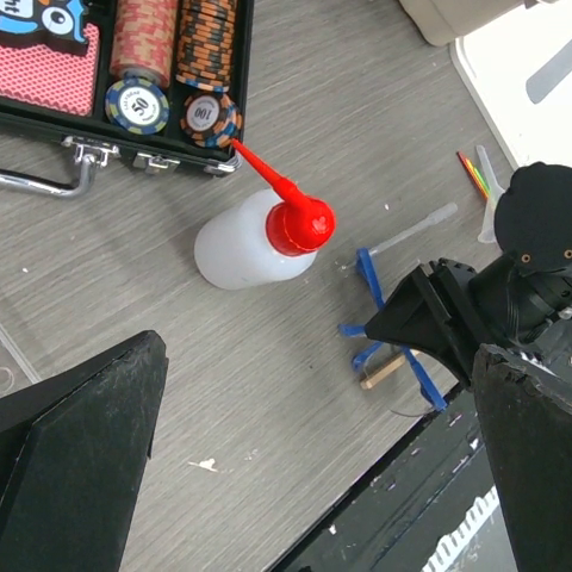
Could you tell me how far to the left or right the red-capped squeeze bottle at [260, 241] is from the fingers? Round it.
left 4cm

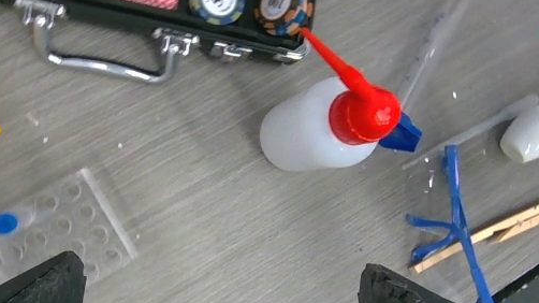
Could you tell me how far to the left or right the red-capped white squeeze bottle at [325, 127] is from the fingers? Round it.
right 6cm

